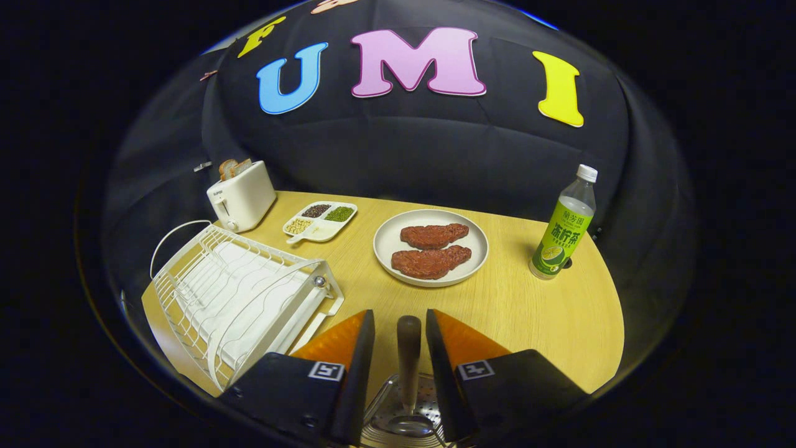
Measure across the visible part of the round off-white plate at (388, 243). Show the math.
Actual span ≈ 19.6 cm
Edge pixels: (374, 248), (488, 248)
Span in the image = 488 − 374 = 114 px
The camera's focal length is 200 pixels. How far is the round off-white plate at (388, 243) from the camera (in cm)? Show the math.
Depth = focal length × actual span ÷ span in the image = 200 × 19.6 ÷ 114 = 34.4 cm
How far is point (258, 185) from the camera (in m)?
0.459
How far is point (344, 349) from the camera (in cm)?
9.0
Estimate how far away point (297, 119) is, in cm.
47.2
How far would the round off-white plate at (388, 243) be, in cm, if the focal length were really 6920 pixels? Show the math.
Depth = focal length × actual span ÷ span in the image = 6920 × 19.6 ÷ 114 = 1189.8 cm
